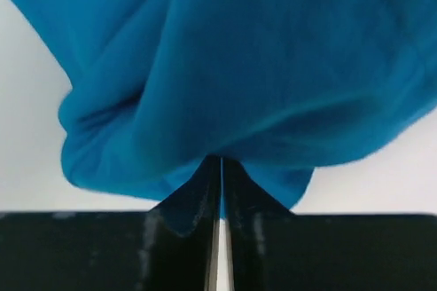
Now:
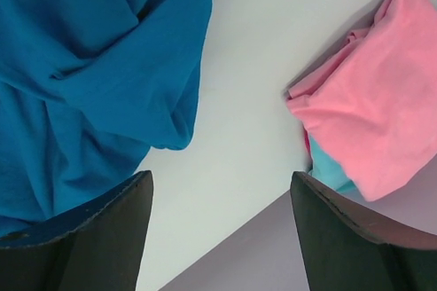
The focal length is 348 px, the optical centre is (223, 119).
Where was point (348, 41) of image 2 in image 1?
out of view
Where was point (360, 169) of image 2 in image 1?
out of view
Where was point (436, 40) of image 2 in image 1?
out of view
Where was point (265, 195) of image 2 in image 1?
out of view
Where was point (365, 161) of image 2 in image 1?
out of view
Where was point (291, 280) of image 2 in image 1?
out of view
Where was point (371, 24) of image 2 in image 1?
out of view
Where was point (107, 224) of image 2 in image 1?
on the gripper
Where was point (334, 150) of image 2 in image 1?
out of view
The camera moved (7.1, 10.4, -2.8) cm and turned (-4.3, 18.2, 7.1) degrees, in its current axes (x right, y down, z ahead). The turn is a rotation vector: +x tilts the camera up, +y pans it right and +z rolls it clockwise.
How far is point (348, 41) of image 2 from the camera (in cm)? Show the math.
In image 1: out of view, so can't triangulate
Depth: about 37.1 cm
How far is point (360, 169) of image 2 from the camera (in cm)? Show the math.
In image 1: out of view, so can't triangulate
Depth: about 39.6 cm
